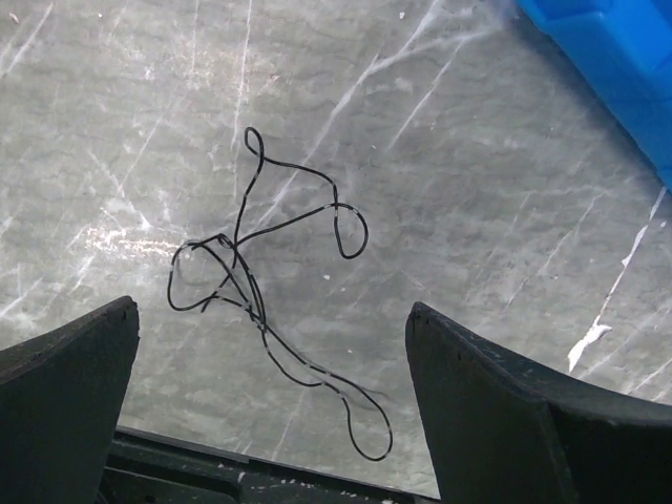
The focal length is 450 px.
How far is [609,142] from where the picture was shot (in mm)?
233

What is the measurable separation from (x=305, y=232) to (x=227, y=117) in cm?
6.6

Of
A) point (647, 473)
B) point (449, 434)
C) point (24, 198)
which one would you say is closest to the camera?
point (647, 473)

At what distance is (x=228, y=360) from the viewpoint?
0.24 metres

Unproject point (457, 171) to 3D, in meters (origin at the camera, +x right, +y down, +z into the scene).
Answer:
(0.058, -0.039, 0.227)

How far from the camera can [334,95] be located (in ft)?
0.69

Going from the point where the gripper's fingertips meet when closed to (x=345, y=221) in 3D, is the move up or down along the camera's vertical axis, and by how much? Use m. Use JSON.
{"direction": "up", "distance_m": 0.034}

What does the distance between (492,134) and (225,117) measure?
127 millimetres

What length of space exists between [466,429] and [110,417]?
9.2 cm

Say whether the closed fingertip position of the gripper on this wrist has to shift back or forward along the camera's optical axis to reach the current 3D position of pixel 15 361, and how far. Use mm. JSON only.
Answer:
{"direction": "back", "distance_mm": 64}

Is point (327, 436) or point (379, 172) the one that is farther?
point (327, 436)

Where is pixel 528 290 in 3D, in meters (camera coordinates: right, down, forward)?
(0.101, 0.020, 0.250)

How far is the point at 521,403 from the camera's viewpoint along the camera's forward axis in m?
0.08

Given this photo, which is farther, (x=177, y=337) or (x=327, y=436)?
(x=327, y=436)

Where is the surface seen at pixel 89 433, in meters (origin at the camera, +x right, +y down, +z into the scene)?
(-0.061, 0.045, 0.106)

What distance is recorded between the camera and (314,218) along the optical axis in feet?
0.74

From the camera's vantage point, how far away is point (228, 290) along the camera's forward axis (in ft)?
0.75

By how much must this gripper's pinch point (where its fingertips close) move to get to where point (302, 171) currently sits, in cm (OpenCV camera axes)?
(0.5, -5.7, 7.0)

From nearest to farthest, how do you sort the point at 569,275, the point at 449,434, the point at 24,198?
the point at 449,434
the point at 24,198
the point at 569,275

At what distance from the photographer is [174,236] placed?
0.715 feet

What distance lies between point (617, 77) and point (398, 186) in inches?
3.71

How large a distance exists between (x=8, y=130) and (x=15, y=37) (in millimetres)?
41

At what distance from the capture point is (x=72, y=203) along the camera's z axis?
0.679ft

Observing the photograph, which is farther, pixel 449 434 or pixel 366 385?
pixel 366 385

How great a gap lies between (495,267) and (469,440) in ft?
0.52

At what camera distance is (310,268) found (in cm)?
23.1

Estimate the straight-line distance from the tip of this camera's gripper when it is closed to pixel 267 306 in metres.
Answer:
0.09
